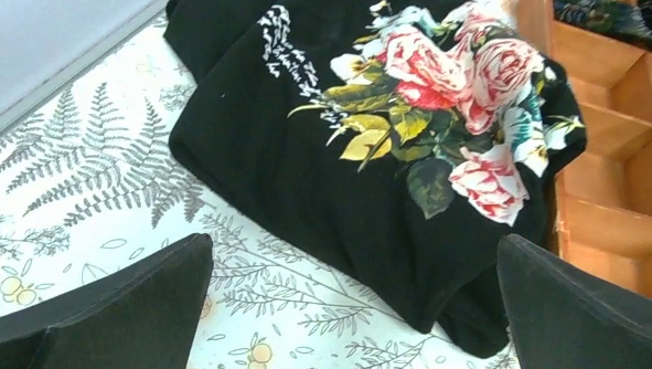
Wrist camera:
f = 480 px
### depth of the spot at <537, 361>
Close to 114 mm.

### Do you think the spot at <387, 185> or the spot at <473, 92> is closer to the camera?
Closer: the spot at <387, 185>

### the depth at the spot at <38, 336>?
76 mm from the camera.

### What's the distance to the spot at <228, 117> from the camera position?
Depth: 281 mm.

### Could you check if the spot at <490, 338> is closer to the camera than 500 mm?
Yes

